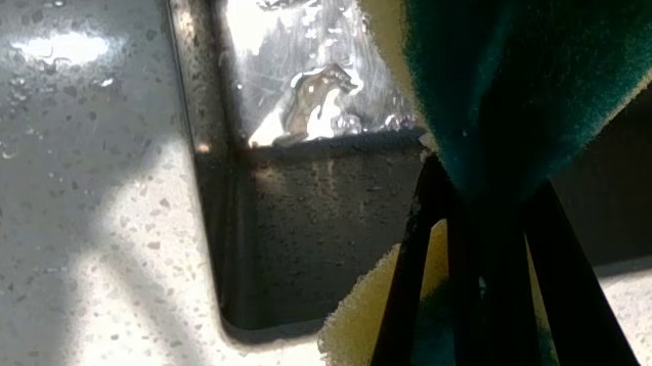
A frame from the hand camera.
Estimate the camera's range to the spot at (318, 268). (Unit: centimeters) Looks like 36.8 cm.
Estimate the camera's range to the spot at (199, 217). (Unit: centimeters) Looks like 28.5 cm.
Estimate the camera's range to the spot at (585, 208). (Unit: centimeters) Looks like 40.5 cm.
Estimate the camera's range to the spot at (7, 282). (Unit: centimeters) Looks like 28.3 cm.
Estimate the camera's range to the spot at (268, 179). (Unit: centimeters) Looks like 47.7 cm.
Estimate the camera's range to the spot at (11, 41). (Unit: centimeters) Looks like 25.2 cm.
